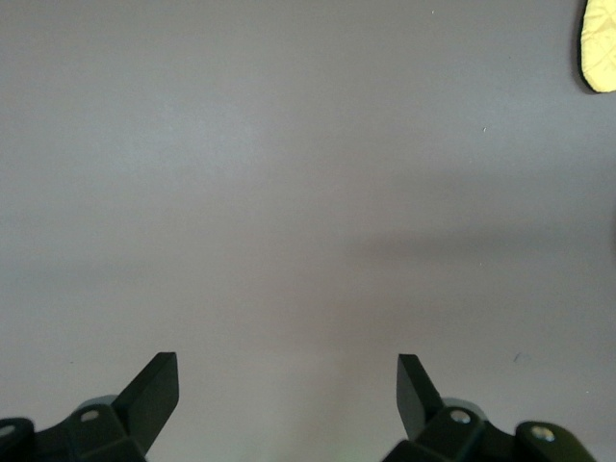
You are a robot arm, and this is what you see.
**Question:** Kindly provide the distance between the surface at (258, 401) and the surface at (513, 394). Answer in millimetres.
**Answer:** 438 millimetres

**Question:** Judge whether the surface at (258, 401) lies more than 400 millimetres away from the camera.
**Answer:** Yes

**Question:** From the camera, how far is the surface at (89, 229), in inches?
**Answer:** 23.4 inches

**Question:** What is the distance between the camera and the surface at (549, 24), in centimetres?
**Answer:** 51.7 centimetres

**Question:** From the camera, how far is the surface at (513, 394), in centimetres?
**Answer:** 63.2 centimetres

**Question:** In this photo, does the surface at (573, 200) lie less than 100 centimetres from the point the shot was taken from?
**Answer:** Yes

